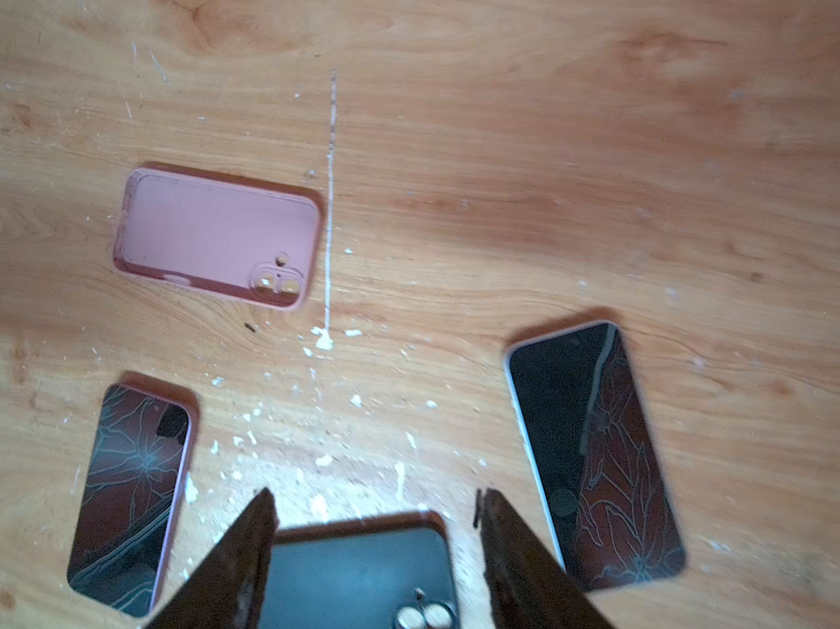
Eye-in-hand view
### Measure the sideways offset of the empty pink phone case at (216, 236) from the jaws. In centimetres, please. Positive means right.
-11.4

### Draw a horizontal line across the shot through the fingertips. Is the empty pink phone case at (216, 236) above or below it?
above

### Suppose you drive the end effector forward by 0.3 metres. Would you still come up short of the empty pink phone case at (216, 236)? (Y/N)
N

